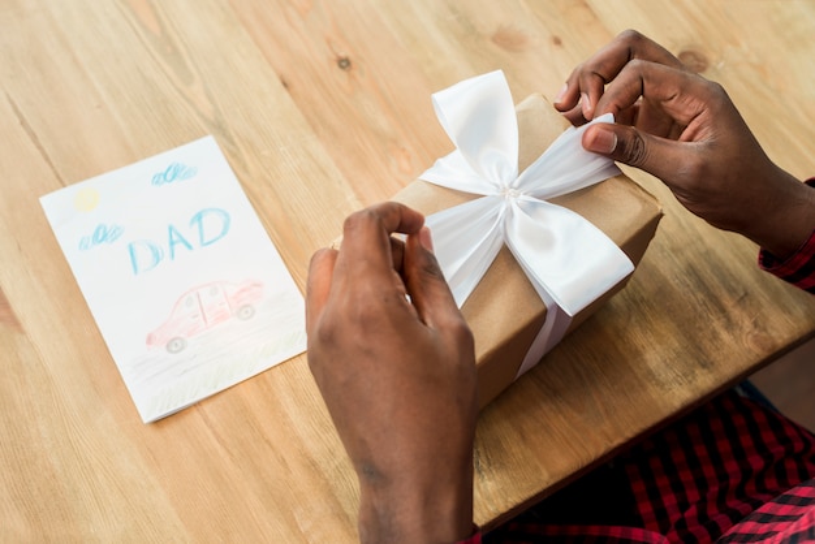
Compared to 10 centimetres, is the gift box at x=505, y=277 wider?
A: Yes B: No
A

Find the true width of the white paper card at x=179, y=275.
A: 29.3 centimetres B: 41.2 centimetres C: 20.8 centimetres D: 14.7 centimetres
D

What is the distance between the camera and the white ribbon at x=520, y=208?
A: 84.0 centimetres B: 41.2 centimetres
A

